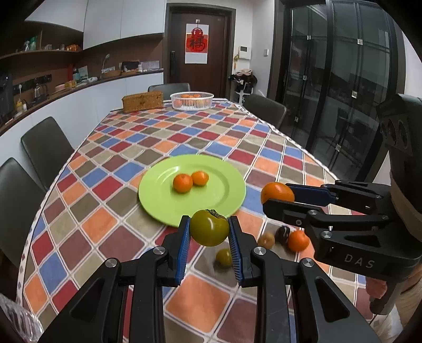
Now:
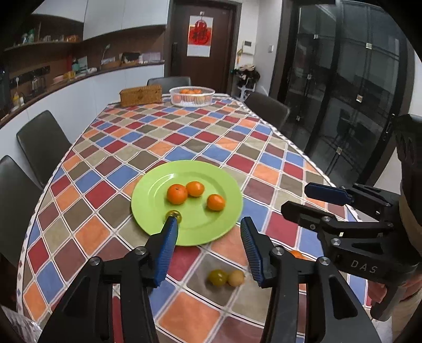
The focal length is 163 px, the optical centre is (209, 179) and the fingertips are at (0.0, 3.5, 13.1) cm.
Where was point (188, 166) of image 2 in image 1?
[192, 159]
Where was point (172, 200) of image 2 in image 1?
[178, 188]
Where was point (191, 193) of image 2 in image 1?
[196, 181]
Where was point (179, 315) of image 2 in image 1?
[187, 299]
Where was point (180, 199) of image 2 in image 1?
[186, 187]
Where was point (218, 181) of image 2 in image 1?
[221, 172]
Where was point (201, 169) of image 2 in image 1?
[204, 162]
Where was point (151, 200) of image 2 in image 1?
[157, 190]
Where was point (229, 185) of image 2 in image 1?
[232, 175]
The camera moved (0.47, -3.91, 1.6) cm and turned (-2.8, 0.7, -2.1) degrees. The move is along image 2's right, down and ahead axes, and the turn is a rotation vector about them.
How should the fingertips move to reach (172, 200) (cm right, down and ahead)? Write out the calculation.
Same point in image 1: (178, 188)
Lens distortion: small
Without the rotation = (178, 188) rotated by (2.8, -0.7, 2.1) degrees = (176, 179)
Parallax in y = 179 − 200 = -21 px
Pixels from centre = 179 − 179 = 0 px
Depth = (focal length × move down − pixels from centre × move ahead) ÷ parallax = (163 × (-3.91) − 0 × 1.6) ÷ (-21) = (-637.33 − 0) ÷ (-21) = -637.33 ÷ (-21) = 30.3 cm
Right of the camera ≈ -7.0 cm
Down from the camera ≈ 4.1 cm
From the fingertips = (right, down, depth) − fingertips = (-7.0, 4.1, 30.3) − (0.0, 3.5, 13.1) = (-7.0, 0.6, 17.2) cm
If I closed now, would that point be between the fingertips? no
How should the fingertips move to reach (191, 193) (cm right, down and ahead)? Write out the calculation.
Same point in image 1: (196, 181)
Lens distortion: small
Without the rotation = (196, 181) rotated by (2.8, -0.7, 2.1) degrees = (194, 173)
Parallax in y = 173 − 193 = -20 px
Pixels from centre = 173 − 179 = -6 px
Depth = (focal length × move down − pixels from centre × move ahead) ÷ parallax = (163 × (-3.91) − (-6) × 1.6) ÷ (-20) = (-637.33 − (-9.6)) ÷ (-20) = -627.73 ÷ (-20) = 31.4 cm
Right of the camera = (x − centre x) × depth ÷ focal length = (191 − 209) × 31.4 ÷ 163 = -3.5 cm
Down from the camera = (y − centre y) × depth ÷ focal length = (193 − 179) × 31.4 ÷ 163 = 2.7 cm
From the fingertips = (right, down, depth) − fingertips = (-3.5, 2.7, 31.4) − (0.0, 3.5, 13.1) = (-3.5, -0.8, 18.3) cm
If I closed now, would that point be between the fingertips? no
